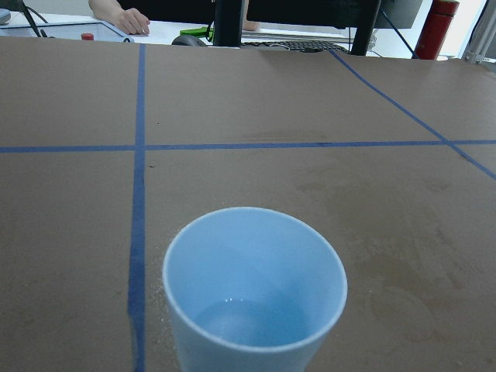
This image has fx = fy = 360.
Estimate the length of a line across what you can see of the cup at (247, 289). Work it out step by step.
Real size: about 7.8 cm
Edges: (164, 289), (346, 289)
Size in pixels = 346 - 164 = 182 px
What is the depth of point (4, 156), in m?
0.340
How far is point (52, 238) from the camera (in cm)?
26.3
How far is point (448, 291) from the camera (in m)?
0.267
